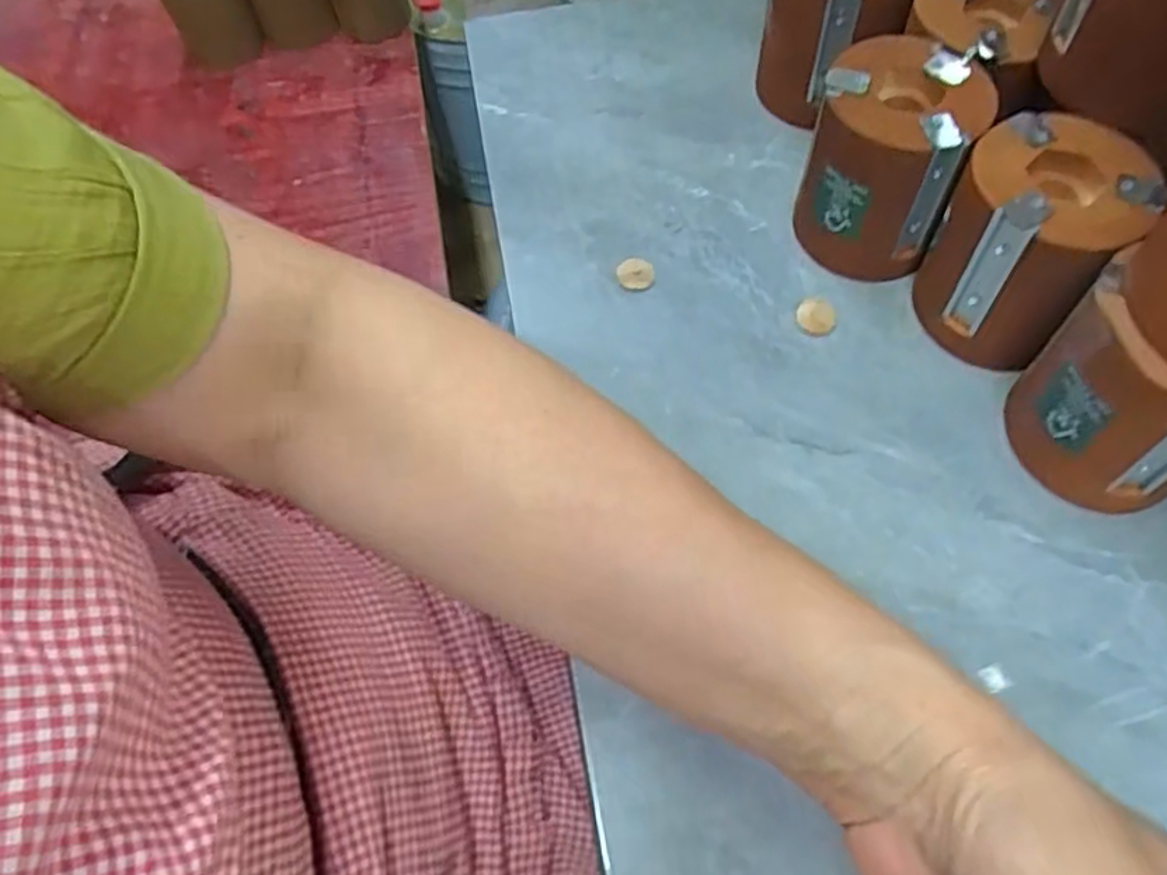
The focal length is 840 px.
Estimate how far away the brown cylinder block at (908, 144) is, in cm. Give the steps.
Edges: (942, 47), (822, 268)
Real span ≈ 12.9 cm
Span in pixels = √((942 - 822)² + (268 - 47)²) = 251 px
Distance from the camera = focal length × real span / span in pixels = 840 × 12.9 / 251 = 43.2 cm
